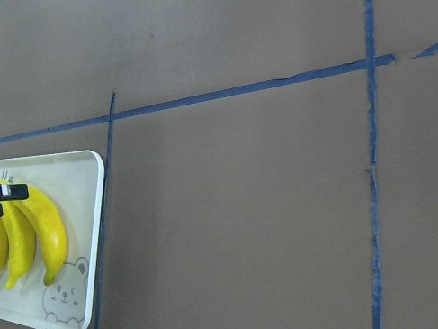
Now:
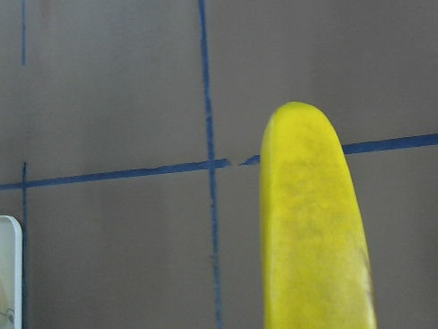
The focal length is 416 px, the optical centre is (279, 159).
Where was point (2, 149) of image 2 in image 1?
[85, 81]
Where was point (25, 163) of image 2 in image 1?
[114, 93]
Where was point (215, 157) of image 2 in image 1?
[376, 53]
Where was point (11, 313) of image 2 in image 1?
[82, 262]
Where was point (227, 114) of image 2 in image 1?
[395, 2]
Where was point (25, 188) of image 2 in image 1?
[112, 121]
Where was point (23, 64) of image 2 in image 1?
out of view
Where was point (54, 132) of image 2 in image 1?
[154, 54]
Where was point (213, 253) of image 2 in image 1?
[372, 167]
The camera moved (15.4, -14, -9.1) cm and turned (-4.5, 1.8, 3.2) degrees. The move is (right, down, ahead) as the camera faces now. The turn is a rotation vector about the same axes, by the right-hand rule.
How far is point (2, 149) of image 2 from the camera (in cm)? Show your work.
In image 1: (85, 81)
Lens distortion: small
Corrected for the turn = (85, 81) rotated by (4.5, -1.8, -3.2) degrees = (60, 57)
Disparity in y = 57 − 149 = -92 px
Pixels from centre = 57 − 159 = -102 px
Depth = (focal length × move down − pixels from centre × move ahead) / disparity = (416 × (-14) − (-102) × (-9.1)) / (-92) = (-5824 − 928.2) / (-92) = -6752.2 / (-92) = 73.4 cm
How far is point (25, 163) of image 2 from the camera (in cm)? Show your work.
In image 1: (114, 93)
Lens distortion: small
Corrected for the turn = (114, 93) rotated by (4.5, -1.8, -3.2) degrees = (92, 68)
Disparity in y = 68 − 163 = -95 px
Pixels from centre = 68 − 159 = -91 px
Depth = (focal length × move down − pixels from centre × move ahead) / disparity = (416 × (-14) − (-91) × (-9.1)) / (-95) = (-5824 − 828.1) / (-95) = -6652.1 / (-95) = 70.0 cm
